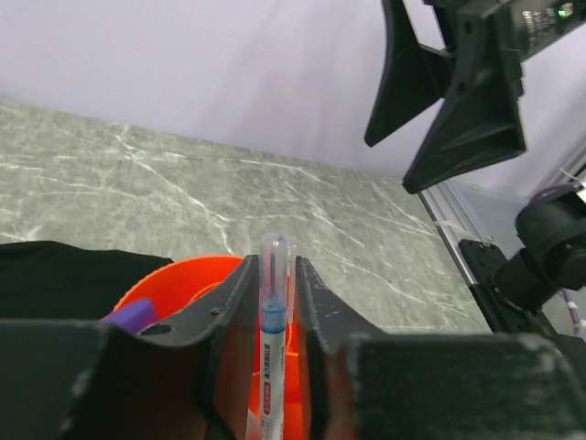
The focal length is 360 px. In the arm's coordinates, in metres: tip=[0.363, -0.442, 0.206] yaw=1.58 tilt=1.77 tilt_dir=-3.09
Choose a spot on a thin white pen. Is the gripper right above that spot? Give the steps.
Thin white pen: pixel (272, 316)
Spot straight below the gripper: (276, 269)
Offset right in the picture ≈ 0.003 m
Offset up in the picture ≈ -0.010 m
Picture right, in the arm's axes = (cos(yaw), sin(yaw)) = (cos(1.58), sin(1.58)) = (-0.009, 1.000)
Picture up, in the arm's axes = (-sin(yaw), cos(yaw)) = (-1.000, -0.009)
Move = offset right × picture right + offset up × picture up = 0.003 × (-0.009, 1.000) + (-0.010) × (-1.000, -0.009) = (0.010, 0.003) m
Goal = tip + move = (0.363, -0.442) + (0.010, 0.003) = (0.373, -0.439) m
Length of the move = √(0.010² + 0.003²) = 0.010 m
Lined up (within 0.02 m)? 0.010 < 0.02, so yes
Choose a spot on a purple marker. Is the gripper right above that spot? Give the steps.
Purple marker: pixel (129, 313)
Spot straight below the gripper: (276, 269)
Offset right in the picture ≈ -0.059 m
Offset up in the picture ≈ -0.006 m
Picture right, in the arm's axes = (cos(yaw), sin(yaw)) = (cos(1.58), sin(1.58)) = (-0.009, 1.000)
Picture up, in the arm's axes = (-sin(yaw), cos(yaw)) = (-1.000, -0.009)
Move = offset right × picture right + offset up × picture up = -0.059 × (-0.009, 1.000) + (-0.006) × (-1.000, -0.009) = (0.007, -0.059) m
Goal = tip + move = (0.363, -0.442) + (0.007, -0.059) = (0.370, -0.501) m
Length of the move = √(0.007² + (-0.059)²) = 0.059 m
Lined up (within 0.02 m)? 0.059 ≥ 0.02, so no
